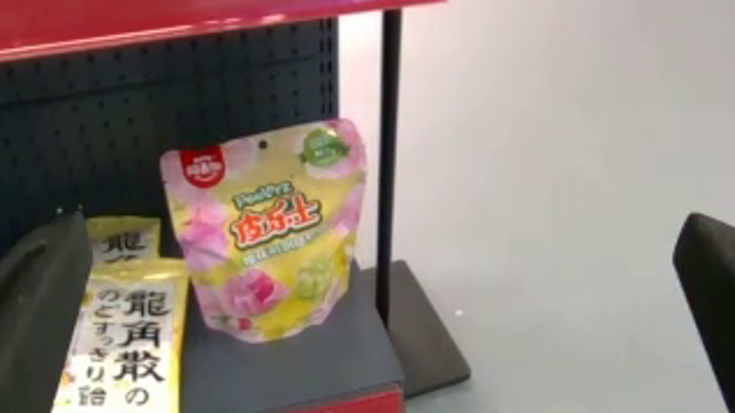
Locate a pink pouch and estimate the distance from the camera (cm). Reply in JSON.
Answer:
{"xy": [265, 230], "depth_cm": 65.9}

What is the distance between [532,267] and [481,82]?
623 mm

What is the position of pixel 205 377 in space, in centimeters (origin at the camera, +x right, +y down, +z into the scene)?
(-14.9, 15.8, 68.9)

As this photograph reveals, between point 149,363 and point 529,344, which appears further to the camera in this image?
point 529,344

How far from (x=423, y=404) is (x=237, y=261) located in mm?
729

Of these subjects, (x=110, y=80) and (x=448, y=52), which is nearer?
(x=110, y=80)

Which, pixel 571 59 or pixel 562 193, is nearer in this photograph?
pixel 562 193

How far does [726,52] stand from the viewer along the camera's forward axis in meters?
2.13

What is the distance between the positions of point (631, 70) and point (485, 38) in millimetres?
388

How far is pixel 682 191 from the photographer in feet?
5.80

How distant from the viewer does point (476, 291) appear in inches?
59.43

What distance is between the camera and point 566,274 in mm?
1557

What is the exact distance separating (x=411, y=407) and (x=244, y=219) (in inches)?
29.40

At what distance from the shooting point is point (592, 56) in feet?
6.87

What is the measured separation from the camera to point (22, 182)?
0.78 metres

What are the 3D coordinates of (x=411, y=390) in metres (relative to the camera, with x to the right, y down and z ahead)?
(0.077, 0.322, 1.312)

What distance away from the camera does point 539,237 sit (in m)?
1.64

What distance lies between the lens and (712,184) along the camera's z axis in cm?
178.7
